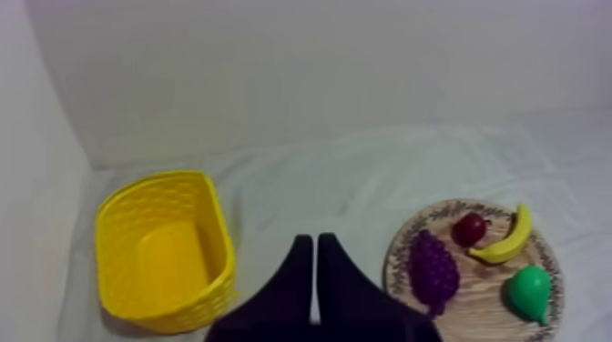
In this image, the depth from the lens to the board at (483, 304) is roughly 48 centimeters.
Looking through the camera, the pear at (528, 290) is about 44 centimeters away.
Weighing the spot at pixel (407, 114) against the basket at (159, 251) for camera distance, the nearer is the basket at (159, 251).
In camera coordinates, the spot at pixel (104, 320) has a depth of 46 centimeters.
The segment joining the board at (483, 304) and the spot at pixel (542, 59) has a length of 64 centimeters.
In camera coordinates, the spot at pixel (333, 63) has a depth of 64 centimeters.
